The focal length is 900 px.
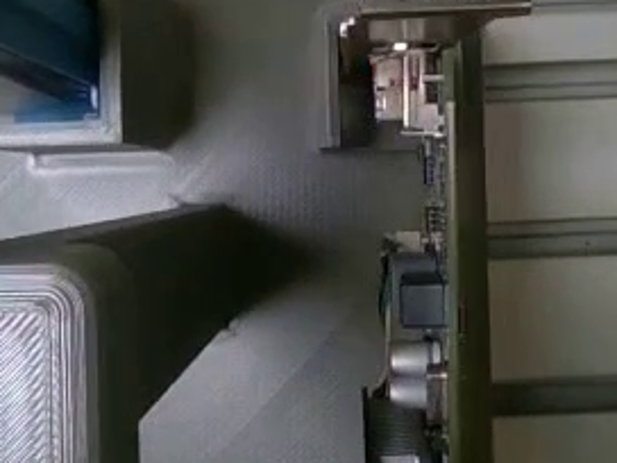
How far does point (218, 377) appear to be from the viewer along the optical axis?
0.223 metres

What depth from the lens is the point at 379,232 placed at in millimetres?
218

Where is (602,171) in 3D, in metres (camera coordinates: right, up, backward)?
(0.073, 0.015, -0.218)

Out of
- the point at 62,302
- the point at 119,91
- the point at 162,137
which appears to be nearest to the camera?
the point at 62,302

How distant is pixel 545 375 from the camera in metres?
0.222

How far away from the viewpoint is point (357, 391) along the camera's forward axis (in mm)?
221

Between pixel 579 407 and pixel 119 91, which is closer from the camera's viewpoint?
pixel 119 91

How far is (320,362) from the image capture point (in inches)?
8.70

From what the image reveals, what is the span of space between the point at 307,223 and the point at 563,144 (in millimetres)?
66

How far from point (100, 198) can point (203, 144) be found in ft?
0.094

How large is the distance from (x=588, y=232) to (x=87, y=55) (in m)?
0.126

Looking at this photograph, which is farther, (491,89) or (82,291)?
(491,89)

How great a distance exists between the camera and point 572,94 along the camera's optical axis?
0.218m

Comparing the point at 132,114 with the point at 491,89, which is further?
the point at 491,89

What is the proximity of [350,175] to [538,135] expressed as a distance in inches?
1.89

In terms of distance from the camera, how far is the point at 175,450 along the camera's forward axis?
0.224 m

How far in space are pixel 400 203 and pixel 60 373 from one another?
0.145 meters

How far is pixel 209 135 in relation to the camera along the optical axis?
220 millimetres

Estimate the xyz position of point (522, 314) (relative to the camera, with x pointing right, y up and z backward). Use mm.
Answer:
(53, -20, -221)

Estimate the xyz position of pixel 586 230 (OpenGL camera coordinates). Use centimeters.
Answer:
(6.9, 0.0, -21.9)

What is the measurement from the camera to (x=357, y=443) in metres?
0.222

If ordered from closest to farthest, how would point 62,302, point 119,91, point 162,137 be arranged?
point 62,302
point 119,91
point 162,137
